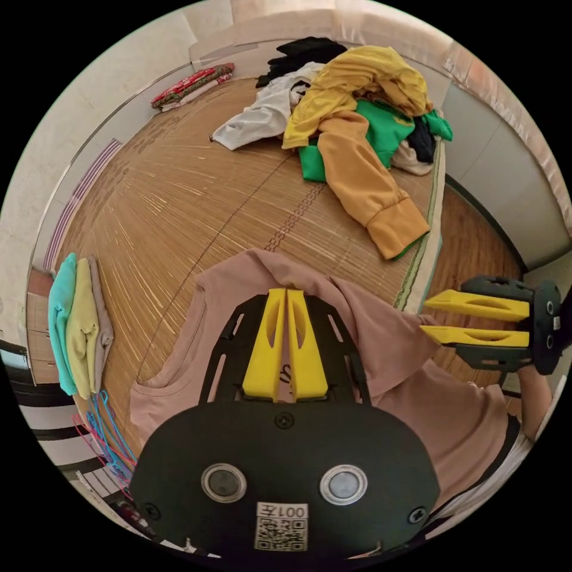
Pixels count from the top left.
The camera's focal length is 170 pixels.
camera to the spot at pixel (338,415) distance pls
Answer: 1.8 inches.
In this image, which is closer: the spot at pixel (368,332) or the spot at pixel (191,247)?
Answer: The spot at pixel (368,332).
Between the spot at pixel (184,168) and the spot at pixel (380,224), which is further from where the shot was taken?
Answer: The spot at pixel (184,168).
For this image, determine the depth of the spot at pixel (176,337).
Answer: 8.2 inches.
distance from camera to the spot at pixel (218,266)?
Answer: 8.2 inches.
